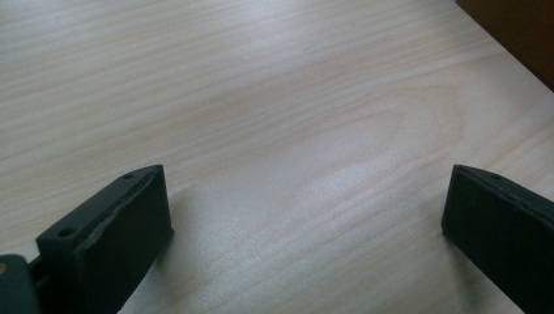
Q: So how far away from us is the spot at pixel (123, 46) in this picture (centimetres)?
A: 13.8 cm
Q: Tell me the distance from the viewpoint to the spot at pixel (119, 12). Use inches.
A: 5.9 in
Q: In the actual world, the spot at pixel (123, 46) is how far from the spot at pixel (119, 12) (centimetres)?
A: 2.6 cm
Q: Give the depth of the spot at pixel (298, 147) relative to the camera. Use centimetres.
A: 11.2 cm
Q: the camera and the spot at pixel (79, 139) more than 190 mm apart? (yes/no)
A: No
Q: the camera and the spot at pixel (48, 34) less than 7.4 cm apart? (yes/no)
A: No
